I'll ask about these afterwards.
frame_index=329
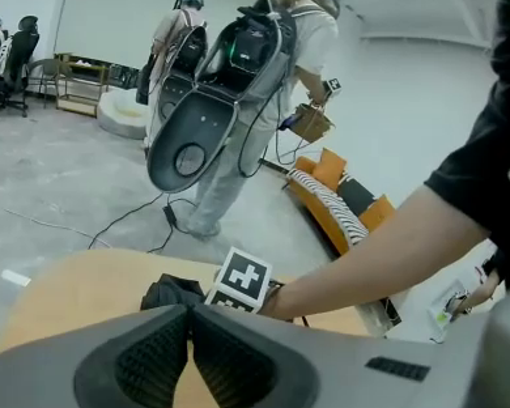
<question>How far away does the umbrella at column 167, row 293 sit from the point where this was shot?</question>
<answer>Approximately 0.29 meters.</answer>
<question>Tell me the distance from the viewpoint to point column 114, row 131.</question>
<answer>Depth: 1.77 meters.</answer>
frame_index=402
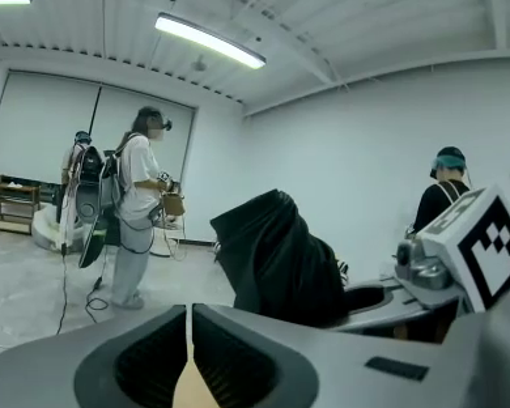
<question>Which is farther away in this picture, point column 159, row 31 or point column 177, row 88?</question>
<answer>Point column 177, row 88, it's more distant.</answer>
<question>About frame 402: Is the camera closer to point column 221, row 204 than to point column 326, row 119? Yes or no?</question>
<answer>No</answer>
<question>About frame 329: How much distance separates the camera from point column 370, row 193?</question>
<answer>Estimated at 2.30 meters.</answer>
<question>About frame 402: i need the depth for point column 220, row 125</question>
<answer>Looks like 3.56 meters.</answer>
